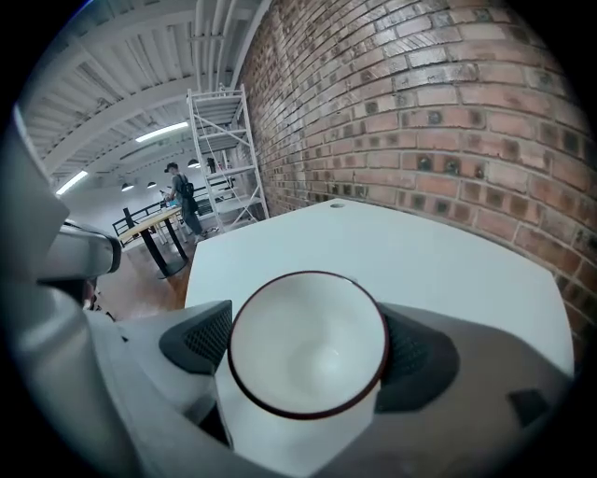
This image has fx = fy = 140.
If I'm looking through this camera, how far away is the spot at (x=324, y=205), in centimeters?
approximately 55.9 cm
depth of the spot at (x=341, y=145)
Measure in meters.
approximately 0.511 m
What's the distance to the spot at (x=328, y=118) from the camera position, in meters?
approximately 0.500 m
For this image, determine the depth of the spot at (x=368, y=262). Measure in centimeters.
approximately 23.4 cm
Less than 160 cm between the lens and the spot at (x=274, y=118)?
yes
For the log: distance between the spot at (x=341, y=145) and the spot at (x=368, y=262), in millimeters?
approximately 511 mm
